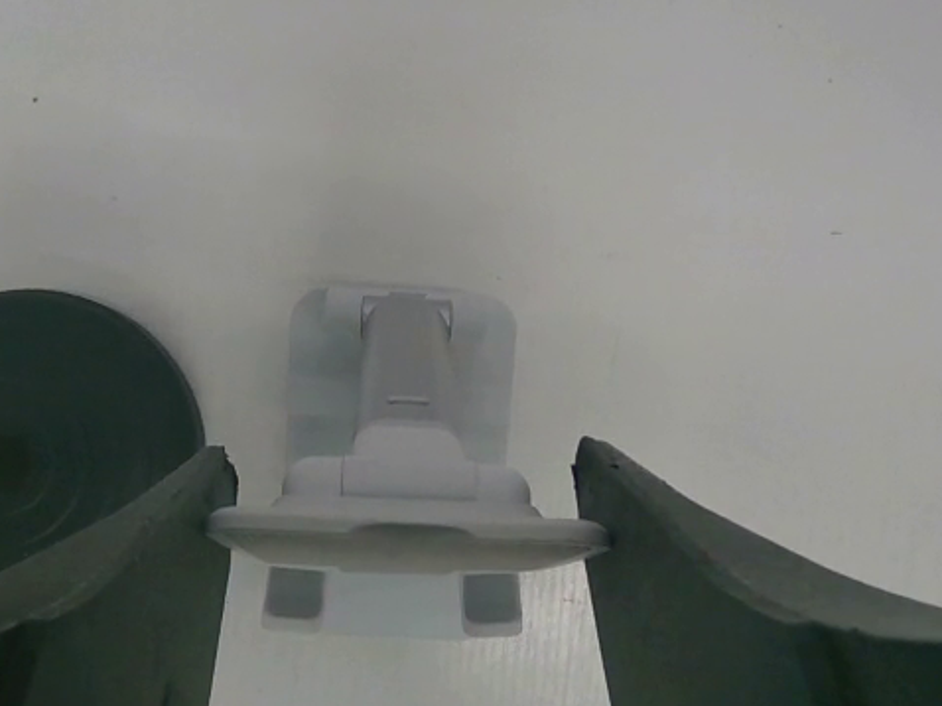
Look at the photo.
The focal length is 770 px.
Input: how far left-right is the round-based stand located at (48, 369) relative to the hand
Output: 11.5 cm left
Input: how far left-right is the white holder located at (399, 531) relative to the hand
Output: 0.1 cm left
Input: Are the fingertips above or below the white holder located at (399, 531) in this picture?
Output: above
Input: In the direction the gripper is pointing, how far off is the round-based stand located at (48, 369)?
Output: approx. 7.2 cm
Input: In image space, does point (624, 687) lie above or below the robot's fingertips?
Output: below
